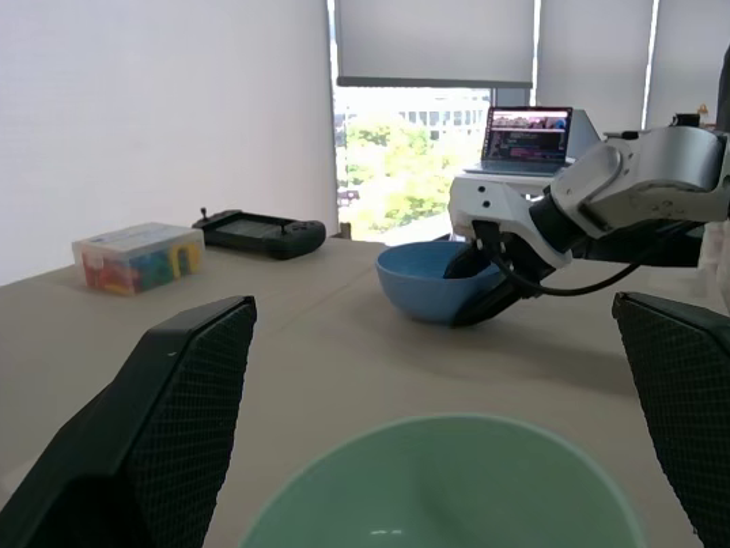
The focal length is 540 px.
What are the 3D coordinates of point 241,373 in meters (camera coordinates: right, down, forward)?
(-0.022, 0.018, 0.098)

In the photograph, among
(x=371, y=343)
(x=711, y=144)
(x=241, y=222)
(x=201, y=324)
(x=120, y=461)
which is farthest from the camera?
(x=241, y=222)

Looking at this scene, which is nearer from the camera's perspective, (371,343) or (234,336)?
(234,336)

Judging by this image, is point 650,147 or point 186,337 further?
point 650,147

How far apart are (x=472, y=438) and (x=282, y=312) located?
35.9cm

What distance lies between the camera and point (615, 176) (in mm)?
360

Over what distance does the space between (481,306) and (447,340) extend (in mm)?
48

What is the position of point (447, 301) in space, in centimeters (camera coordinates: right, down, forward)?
(7.5, 2.5, 48.4)

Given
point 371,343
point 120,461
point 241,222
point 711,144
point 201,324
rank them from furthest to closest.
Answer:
point 241,222
point 371,343
point 711,144
point 201,324
point 120,461

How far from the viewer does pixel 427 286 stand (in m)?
0.48

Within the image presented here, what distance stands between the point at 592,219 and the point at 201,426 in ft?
1.22

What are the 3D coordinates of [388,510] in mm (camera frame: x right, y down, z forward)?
(10, 106, 241)

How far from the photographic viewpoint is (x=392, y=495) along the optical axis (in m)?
0.24

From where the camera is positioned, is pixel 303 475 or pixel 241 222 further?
pixel 241 222

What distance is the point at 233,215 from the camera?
0.88 m

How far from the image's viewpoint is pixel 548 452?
0.700 feet

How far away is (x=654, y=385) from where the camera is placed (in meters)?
0.09

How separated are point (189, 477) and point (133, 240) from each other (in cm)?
68.2

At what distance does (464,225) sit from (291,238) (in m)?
0.39

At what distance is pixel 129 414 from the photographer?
63mm

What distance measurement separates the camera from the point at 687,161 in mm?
328

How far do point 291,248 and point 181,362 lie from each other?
0.71 metres

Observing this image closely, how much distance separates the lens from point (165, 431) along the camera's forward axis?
0.07 meters
